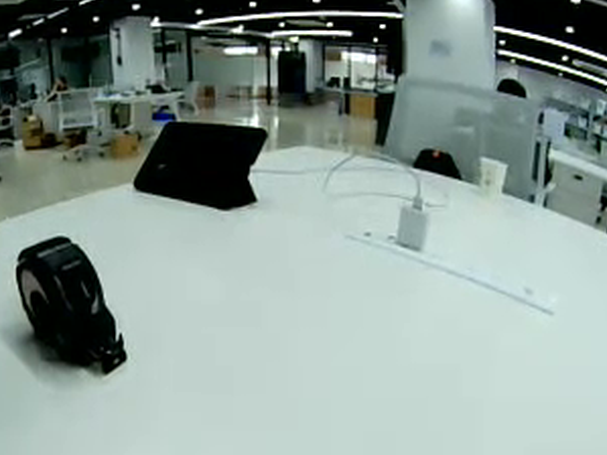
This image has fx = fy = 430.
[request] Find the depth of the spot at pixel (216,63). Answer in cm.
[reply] About 523.7 cm
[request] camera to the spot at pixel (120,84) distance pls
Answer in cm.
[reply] About 486.5 cm
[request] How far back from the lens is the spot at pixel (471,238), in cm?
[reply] About 63.0 cm
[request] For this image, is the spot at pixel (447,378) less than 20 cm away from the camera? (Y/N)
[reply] N
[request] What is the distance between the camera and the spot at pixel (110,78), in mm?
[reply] About 4936 mm
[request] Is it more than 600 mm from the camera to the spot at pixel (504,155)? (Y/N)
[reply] Y
